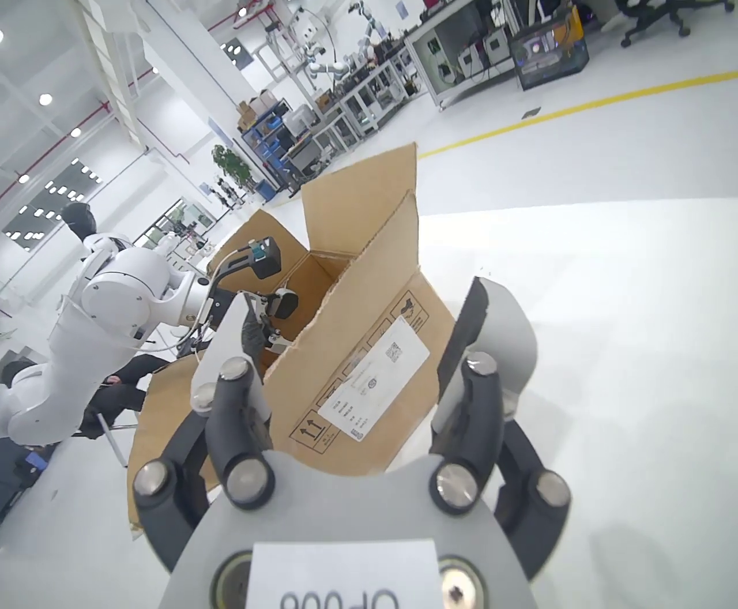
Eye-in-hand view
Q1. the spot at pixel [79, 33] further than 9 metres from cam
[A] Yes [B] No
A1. B

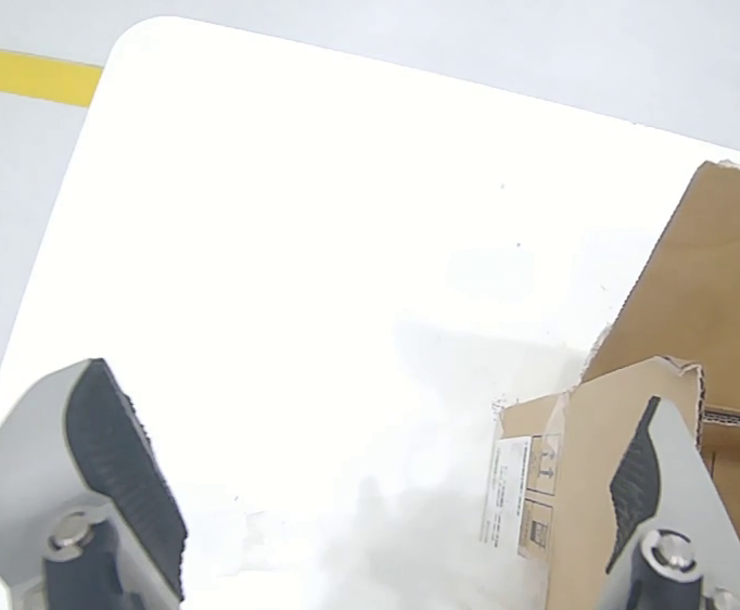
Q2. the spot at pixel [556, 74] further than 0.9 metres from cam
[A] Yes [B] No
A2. A

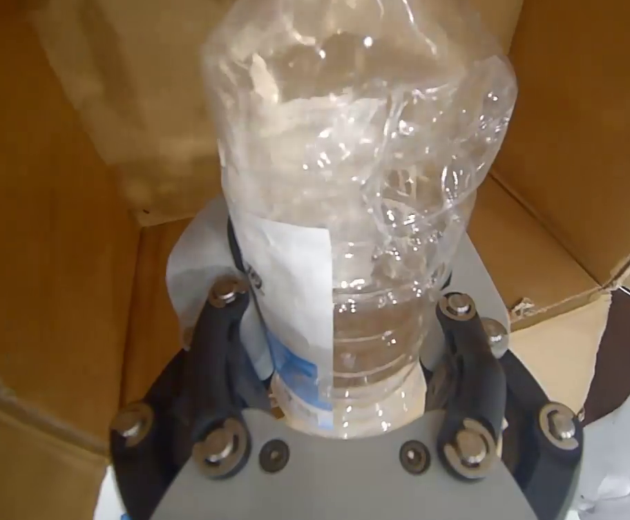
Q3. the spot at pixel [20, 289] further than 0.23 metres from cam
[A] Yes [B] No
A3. B

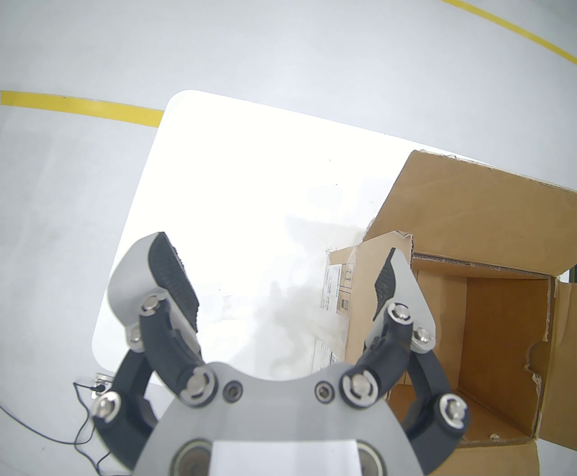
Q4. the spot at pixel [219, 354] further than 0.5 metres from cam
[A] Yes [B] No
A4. B

